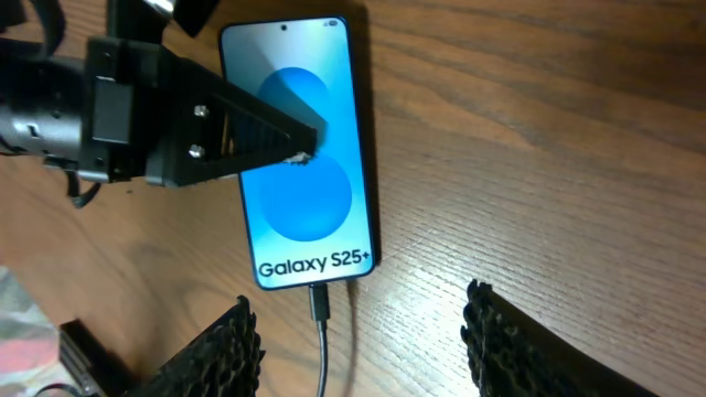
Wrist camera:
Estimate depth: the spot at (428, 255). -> It's roughly 20.7 centimetres from the lens.
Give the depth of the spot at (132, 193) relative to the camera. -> It's about 38.6 centimetres away.
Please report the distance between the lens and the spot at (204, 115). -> It's roughly 18.1 centimetres from the lens.
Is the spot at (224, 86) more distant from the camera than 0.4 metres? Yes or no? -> No.
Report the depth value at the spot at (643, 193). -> The camera is 15.2 centimetres from the spot at (643, 193).
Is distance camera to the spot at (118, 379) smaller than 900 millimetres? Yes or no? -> Yes.
